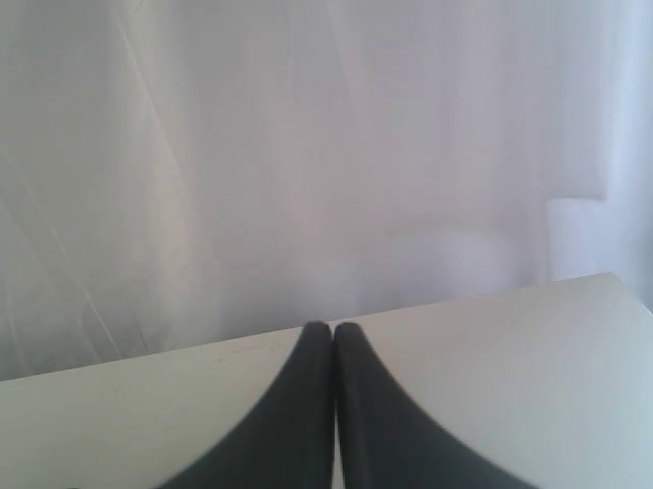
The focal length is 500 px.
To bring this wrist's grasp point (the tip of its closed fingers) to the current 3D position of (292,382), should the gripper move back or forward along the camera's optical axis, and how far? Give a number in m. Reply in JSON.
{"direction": "back", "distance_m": 0.034}

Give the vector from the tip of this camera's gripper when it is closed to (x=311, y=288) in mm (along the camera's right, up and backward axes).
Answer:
(-19, -64, -606)

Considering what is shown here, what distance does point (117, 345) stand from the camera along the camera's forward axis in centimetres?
75.2

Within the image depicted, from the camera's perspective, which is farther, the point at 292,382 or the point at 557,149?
the point at 557,149

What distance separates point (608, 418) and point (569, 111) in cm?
36.4

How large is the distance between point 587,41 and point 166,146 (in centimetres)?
52.2

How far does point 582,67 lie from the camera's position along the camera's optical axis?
0.613m

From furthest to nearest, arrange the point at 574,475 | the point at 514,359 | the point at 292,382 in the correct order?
the point at 514,359 → the point at 574,475 → the point at 292,382

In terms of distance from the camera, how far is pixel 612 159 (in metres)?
0.666

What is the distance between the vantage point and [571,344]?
57.2 centimetres

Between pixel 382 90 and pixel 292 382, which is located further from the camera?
pixel 382 90

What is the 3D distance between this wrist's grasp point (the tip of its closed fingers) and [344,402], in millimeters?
38

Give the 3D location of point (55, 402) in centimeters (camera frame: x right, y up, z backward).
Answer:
(-34.1, -22.8, -64.2)

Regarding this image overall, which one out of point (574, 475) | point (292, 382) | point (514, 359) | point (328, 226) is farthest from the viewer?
point (328, 226)

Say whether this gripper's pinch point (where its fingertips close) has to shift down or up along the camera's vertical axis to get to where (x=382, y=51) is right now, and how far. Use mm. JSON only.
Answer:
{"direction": "up", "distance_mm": 234}

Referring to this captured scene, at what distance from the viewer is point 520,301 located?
662 mm

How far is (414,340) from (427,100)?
0.298 metres

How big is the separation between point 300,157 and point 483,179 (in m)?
0.245

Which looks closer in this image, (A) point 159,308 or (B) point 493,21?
(B) point 493,21

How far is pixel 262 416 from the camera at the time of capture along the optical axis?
7.6 centimetres

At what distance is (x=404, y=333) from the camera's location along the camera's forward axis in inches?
25.26

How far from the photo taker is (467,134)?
64.4 centimetres

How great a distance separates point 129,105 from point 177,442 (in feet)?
1.282

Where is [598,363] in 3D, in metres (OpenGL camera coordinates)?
(0.290, -0.150, -0.539)

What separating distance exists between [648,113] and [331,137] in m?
0.402

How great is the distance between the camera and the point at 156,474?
511 millimetres

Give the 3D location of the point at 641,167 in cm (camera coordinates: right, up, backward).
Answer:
(41.8, 7.3, -67.2)
